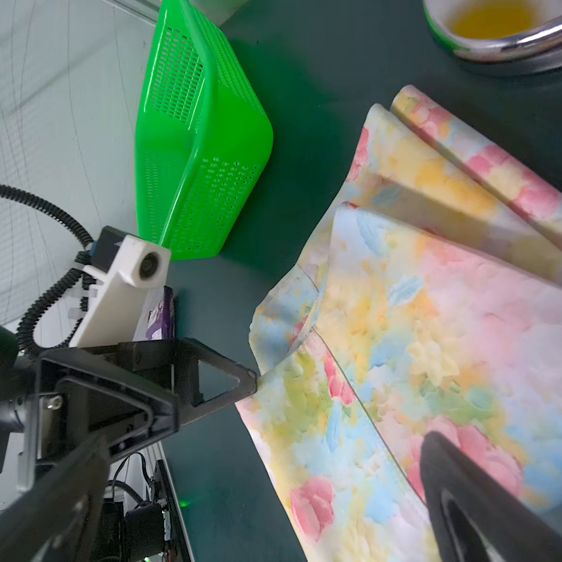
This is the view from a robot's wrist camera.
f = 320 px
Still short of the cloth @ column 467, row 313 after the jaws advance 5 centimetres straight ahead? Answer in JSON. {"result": true}
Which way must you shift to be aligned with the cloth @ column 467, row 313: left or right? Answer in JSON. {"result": "right"}
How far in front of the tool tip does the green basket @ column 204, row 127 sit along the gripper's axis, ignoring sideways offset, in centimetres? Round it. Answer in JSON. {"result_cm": 25}
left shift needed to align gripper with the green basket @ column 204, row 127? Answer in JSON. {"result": true}
